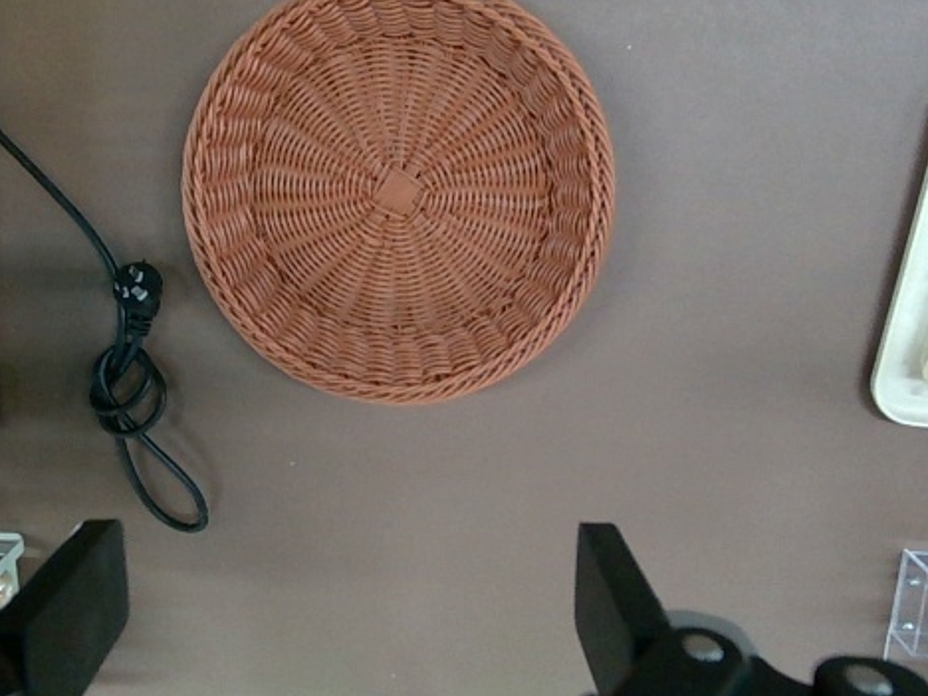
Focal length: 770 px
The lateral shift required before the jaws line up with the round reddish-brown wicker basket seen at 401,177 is 0.6 cm right.
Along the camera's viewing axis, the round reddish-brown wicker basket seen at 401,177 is 55.3 cm out.
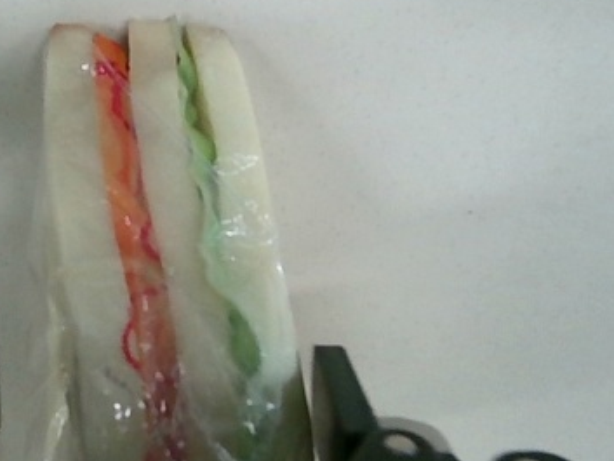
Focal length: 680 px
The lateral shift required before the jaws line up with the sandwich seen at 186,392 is 0.8 cm right.
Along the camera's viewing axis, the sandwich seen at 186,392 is 13.0 cm out.
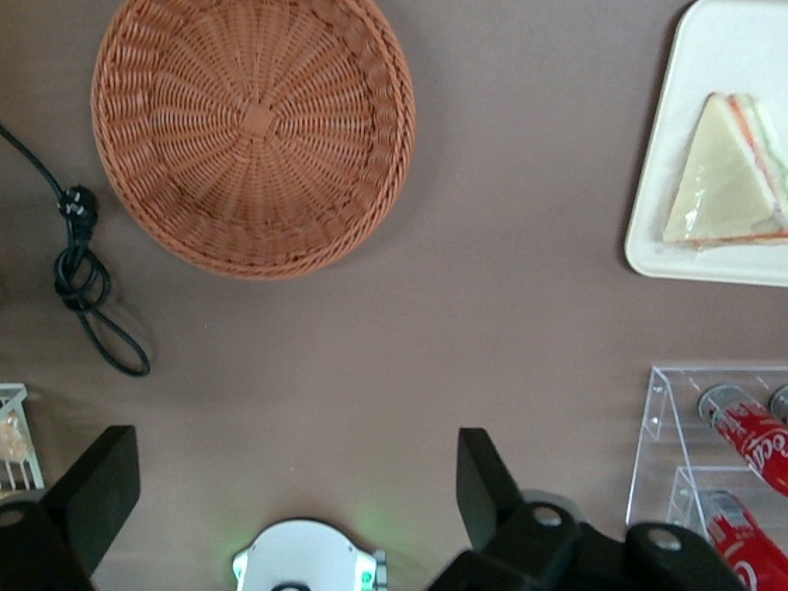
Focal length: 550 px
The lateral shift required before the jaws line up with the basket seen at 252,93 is 7.0 cm left.
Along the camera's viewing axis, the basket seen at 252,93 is 51.2 cm out.
